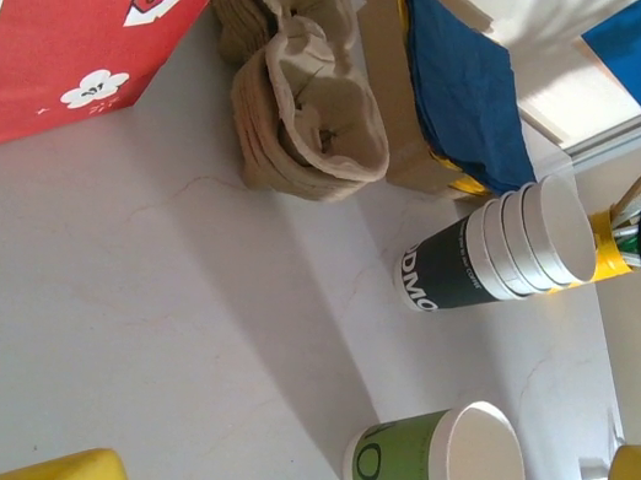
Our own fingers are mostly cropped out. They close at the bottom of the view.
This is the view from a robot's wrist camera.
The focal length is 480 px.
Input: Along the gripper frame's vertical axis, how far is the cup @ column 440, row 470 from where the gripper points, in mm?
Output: 148 down
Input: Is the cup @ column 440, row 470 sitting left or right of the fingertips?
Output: right
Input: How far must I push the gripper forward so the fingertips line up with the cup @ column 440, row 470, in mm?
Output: 144
